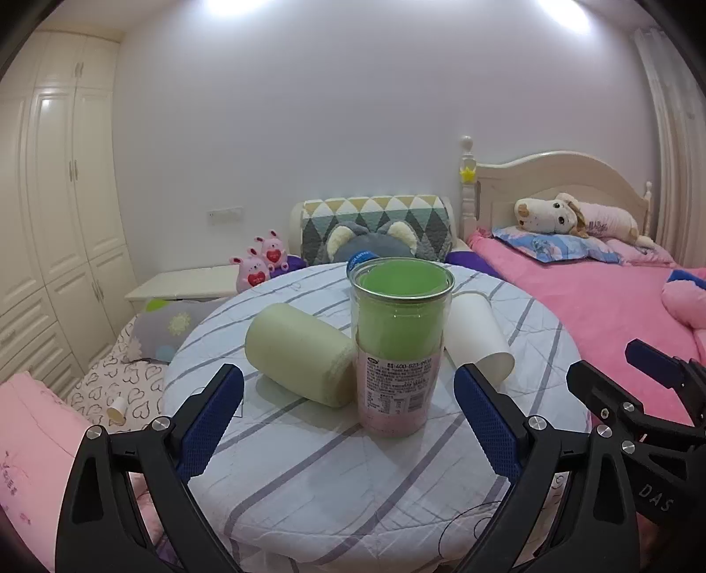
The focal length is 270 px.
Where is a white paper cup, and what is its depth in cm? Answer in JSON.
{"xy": [474, 339], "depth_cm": 22.5}
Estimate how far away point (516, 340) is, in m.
0.29
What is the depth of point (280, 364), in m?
0.23
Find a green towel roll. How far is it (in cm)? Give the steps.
Location: (292, 347)
Endpoints: (288, 389), (322, 321)
Span in pixels = sqrt((322 - 288)**2 + (389 - 321)**2) = 76 px
True span ~ 7.0 cm
Distance from the camera = focal length * true span / span in pixels = 270 * 7.0 / 76 = 24.9 cm
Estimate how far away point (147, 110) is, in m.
1.08
